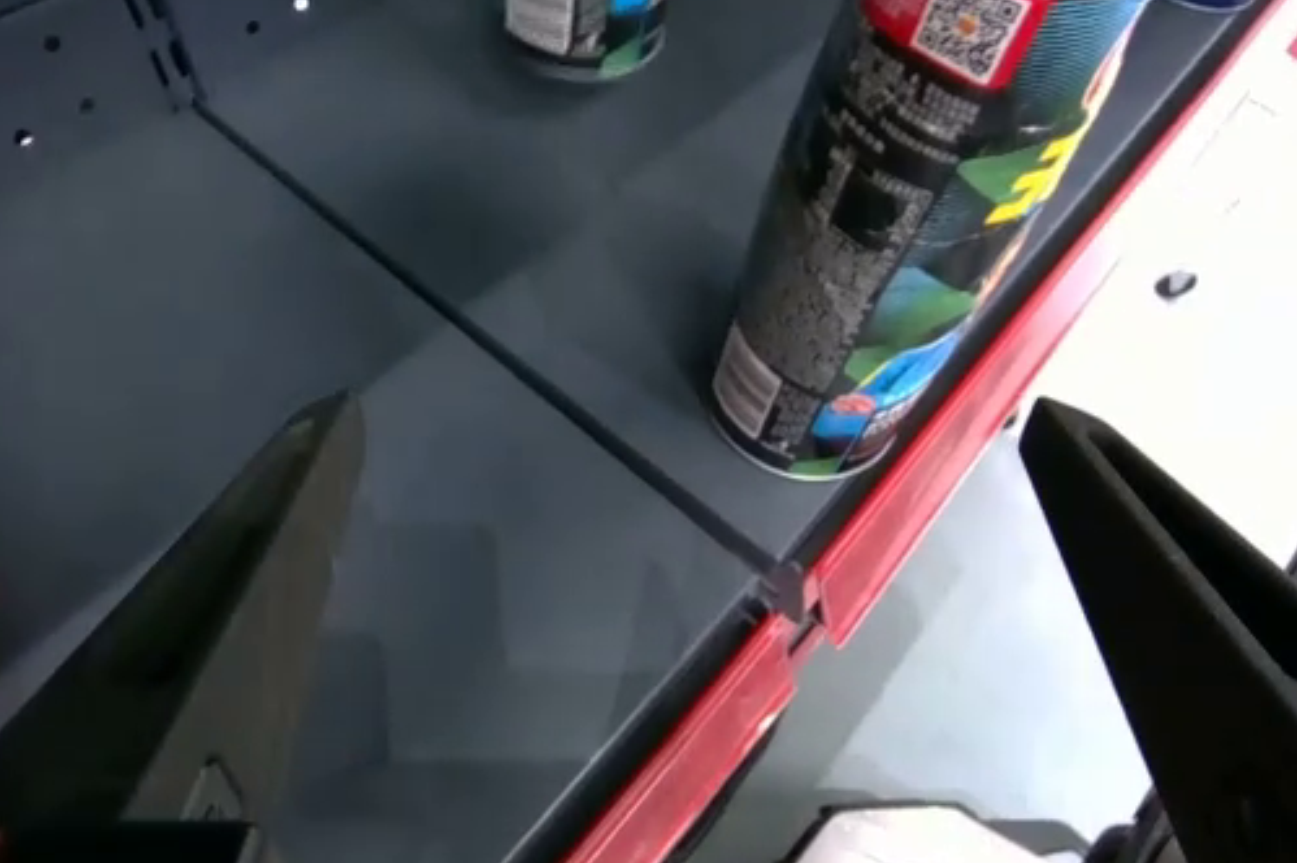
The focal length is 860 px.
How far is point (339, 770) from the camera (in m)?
0.220
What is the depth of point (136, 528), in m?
0.244
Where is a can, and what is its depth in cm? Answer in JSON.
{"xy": [963, 74], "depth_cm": 15.6}
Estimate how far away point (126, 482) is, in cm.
25.0
